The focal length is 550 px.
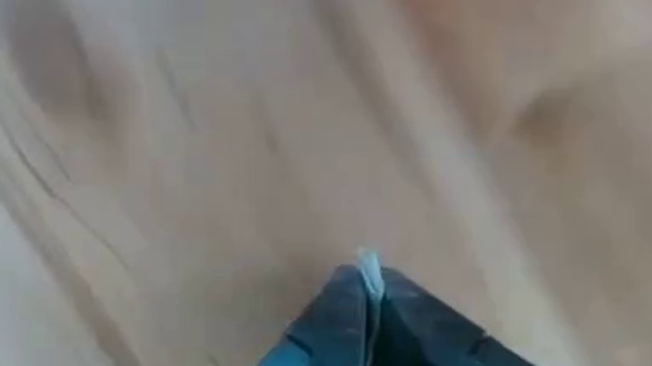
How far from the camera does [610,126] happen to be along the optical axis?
0.346 feet

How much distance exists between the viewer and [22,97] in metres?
0.117

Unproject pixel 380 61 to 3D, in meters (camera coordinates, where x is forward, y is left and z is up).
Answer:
(0.108, -0.011, 0.023)

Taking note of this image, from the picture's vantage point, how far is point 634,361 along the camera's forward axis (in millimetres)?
114

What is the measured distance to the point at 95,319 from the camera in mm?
125

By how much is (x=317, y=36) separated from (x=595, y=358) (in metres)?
0.088

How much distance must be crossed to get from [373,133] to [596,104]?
43 mm

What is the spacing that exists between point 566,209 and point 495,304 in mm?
24

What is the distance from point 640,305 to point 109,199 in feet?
0.373

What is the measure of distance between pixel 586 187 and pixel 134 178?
0.304 feet

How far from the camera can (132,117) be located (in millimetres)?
115

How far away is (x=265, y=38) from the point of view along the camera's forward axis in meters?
0.109

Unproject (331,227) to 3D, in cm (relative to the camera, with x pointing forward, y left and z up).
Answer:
(11.5, -0.1, -0.9)

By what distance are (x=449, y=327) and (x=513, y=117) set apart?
0.048 metres

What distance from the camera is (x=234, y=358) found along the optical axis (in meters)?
0.123

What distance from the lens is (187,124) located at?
0.374 ft

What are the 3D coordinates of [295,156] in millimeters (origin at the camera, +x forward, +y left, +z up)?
(113, 6, 5)

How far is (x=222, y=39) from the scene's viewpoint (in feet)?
0.361
